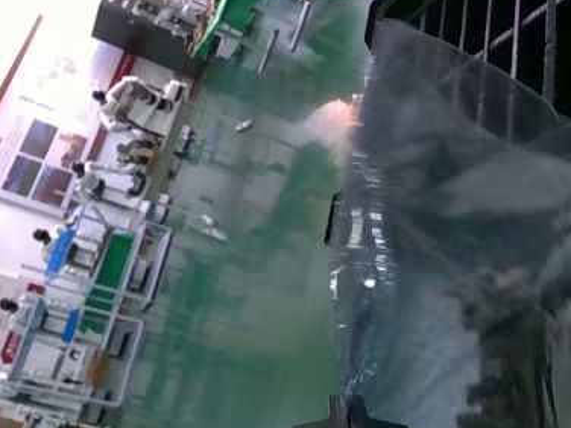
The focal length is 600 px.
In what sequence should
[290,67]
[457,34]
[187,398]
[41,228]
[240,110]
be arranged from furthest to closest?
[41,228], [240,110], [290,67], [187,398], [457,34]

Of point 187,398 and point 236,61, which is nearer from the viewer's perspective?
point 187,398

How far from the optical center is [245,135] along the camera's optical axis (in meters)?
5.503

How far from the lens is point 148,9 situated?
6749 mm

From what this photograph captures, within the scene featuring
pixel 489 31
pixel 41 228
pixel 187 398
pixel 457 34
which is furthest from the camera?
pixel 41 228

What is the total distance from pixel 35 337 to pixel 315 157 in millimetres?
4191

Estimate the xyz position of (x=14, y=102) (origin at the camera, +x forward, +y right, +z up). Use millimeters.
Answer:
(7778, -3456, 1431)

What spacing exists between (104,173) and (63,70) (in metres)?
1.913

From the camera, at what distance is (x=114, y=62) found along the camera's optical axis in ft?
27.227

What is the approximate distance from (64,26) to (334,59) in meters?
5.584

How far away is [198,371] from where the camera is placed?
4.400 metres

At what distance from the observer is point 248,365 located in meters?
3.529

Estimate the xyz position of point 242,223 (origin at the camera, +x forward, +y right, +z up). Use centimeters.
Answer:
(467.8, -33.0, -7.4)

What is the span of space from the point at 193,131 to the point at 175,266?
238.4cm

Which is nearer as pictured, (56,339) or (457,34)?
(457,34)

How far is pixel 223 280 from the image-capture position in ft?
15.061

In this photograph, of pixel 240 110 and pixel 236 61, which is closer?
pixel 240 110

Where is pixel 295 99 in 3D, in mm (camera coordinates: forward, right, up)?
(4508, 79, 870)

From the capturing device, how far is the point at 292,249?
11.517 ft

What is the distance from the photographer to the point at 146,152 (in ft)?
16.148

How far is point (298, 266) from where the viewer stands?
11.004 ft

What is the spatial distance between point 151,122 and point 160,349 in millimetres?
2164

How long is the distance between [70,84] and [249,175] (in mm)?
4294
